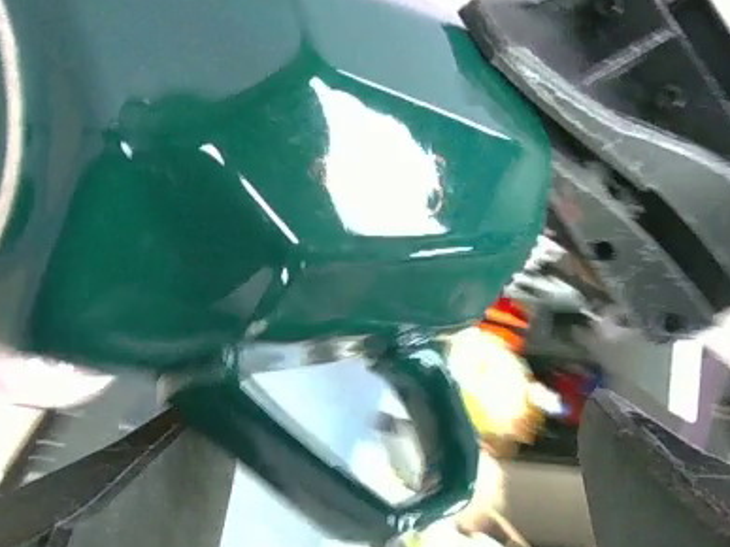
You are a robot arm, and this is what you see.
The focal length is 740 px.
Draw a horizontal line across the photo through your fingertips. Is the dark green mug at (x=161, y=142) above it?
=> yes
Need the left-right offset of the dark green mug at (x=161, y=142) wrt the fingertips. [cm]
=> 3.0 centimeters to the left
